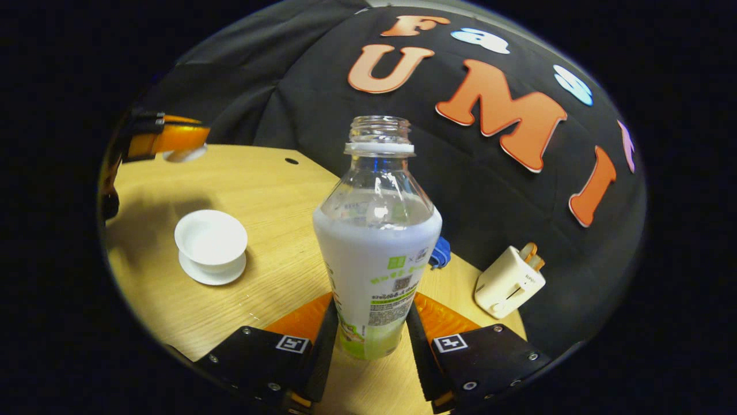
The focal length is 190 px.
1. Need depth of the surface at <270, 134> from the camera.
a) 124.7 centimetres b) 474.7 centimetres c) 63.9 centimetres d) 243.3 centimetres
c
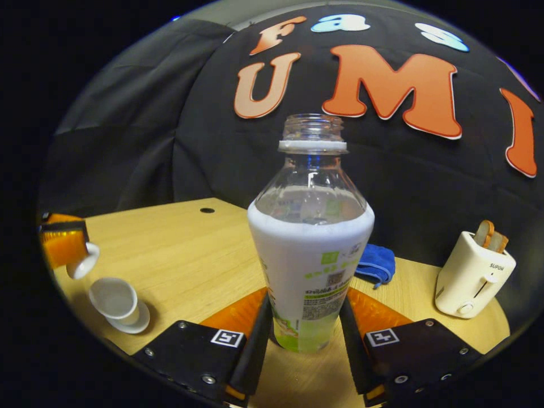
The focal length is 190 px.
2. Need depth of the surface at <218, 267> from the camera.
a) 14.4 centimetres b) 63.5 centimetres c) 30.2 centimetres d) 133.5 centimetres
c
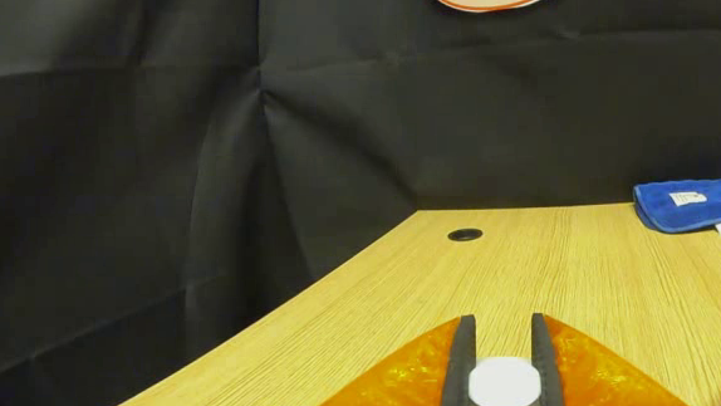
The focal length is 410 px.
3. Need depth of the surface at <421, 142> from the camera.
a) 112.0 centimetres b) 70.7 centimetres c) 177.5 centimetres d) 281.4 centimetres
b
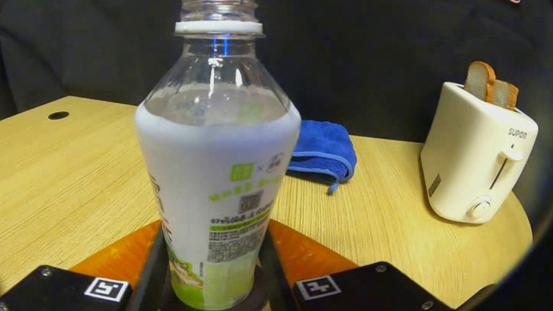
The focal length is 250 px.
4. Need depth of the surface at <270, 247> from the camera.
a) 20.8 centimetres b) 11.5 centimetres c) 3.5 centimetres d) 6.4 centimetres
b
